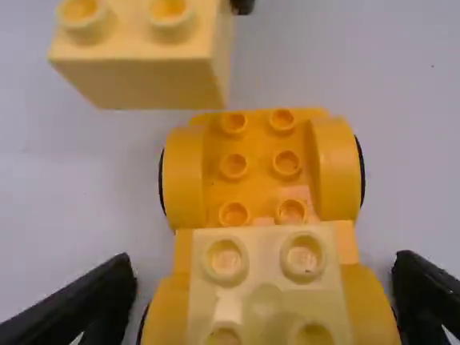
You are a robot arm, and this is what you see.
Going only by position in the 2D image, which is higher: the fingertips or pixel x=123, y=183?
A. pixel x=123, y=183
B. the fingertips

A

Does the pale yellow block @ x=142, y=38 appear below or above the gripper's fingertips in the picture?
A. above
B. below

A

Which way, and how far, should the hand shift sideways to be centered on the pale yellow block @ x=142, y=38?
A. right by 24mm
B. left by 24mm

B

